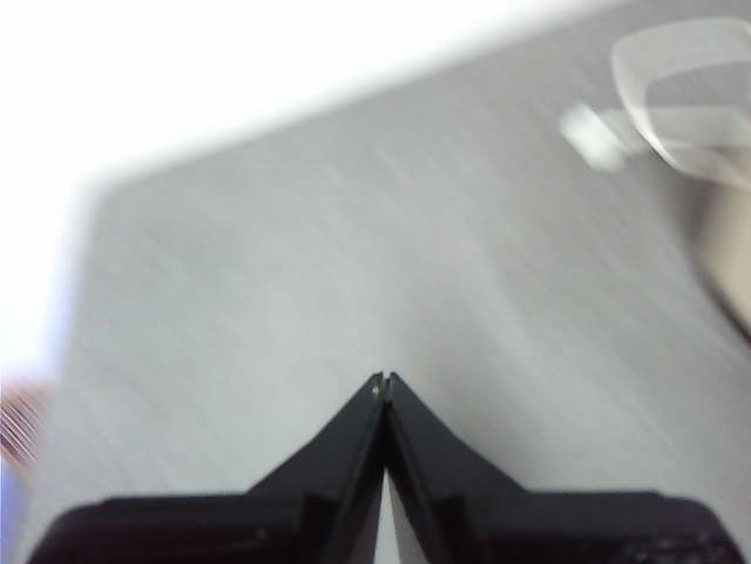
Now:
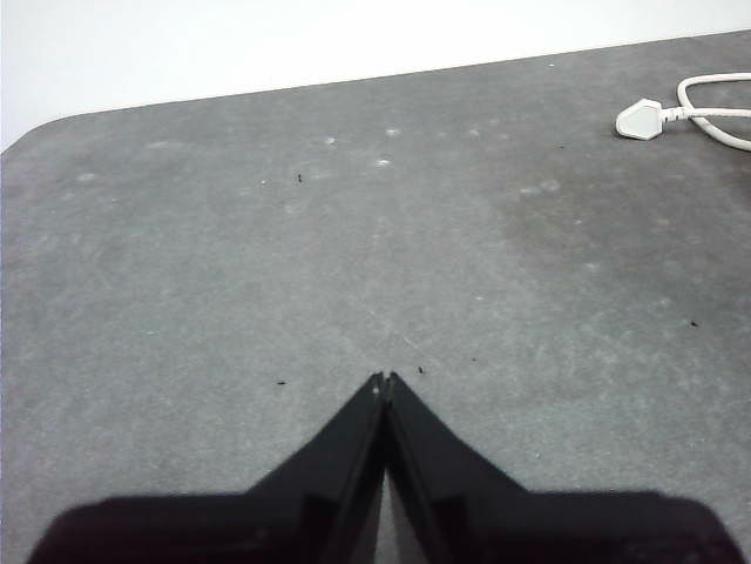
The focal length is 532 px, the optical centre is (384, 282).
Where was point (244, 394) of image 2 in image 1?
hidden
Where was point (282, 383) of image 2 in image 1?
hidden
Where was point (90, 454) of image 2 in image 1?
hidden
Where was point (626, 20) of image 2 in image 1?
out of view
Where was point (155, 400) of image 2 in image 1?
hidden
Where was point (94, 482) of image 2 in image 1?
hidden
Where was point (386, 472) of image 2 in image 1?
on the gripper
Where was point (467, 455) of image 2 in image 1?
on the gripper
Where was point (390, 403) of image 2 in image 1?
on the gripper
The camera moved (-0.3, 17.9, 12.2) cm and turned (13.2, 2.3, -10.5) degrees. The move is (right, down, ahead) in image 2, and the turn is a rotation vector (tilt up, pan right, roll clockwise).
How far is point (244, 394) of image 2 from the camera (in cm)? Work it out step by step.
Match in image 1: hidden, so can't triangulate
Estimated depth ~ 27.7 cm
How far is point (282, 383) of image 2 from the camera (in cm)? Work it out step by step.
Match in image 1: hidden, so can't triangulate
Estimated depth ~ 28.0 cm
